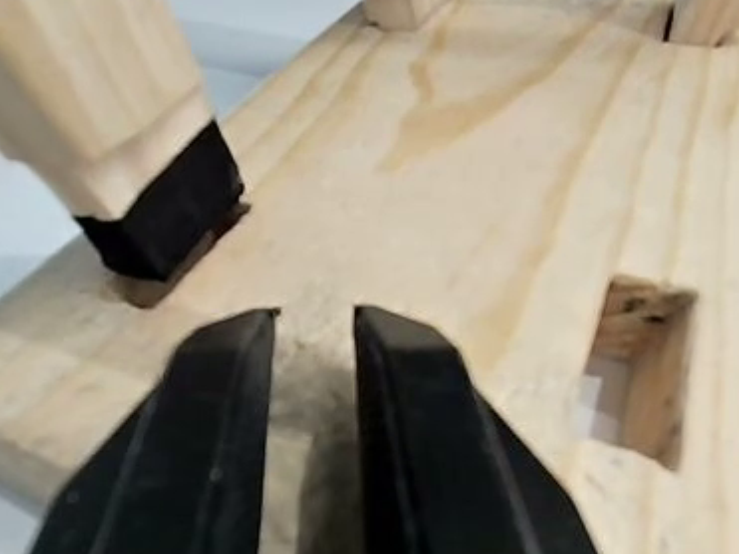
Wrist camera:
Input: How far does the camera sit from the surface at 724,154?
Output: 149 mm
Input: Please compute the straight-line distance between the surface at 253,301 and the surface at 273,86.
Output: 99 mm
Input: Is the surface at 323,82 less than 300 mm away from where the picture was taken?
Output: yes
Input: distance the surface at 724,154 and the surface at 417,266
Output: 77 mm
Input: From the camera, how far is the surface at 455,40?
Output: 204 mm
